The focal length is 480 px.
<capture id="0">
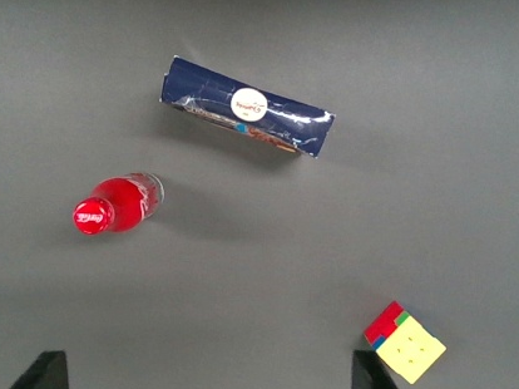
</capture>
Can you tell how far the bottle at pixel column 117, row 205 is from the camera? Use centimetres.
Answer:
41.6 cm
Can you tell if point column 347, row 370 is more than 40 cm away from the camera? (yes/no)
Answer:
yes
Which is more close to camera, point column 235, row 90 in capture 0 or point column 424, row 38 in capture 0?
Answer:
point column 235, row 90 in capture 0
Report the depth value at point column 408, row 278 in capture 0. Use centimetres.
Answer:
58.8 cm
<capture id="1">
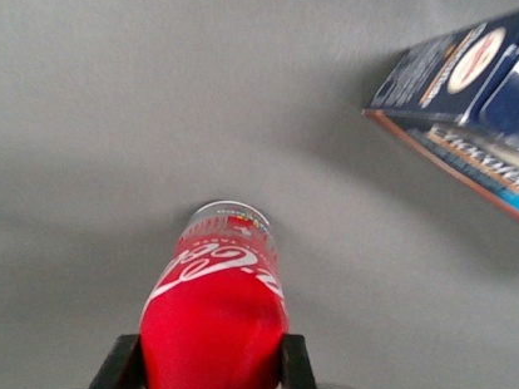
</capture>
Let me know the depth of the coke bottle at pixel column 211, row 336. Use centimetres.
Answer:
13.4 cm
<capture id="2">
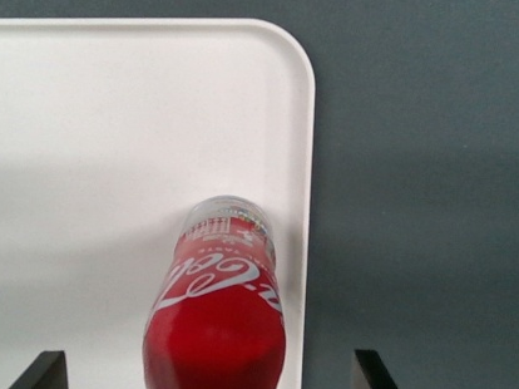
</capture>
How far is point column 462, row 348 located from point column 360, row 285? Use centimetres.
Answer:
8.0 cm
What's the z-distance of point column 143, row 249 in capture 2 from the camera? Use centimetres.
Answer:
28.0 cm
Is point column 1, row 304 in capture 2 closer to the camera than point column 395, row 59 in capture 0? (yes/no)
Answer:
yes
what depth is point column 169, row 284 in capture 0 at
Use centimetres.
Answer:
57.4 cm
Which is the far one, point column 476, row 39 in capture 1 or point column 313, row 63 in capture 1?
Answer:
point column 313, row 63 in capture 1
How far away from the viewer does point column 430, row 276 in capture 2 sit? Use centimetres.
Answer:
29.5 cm
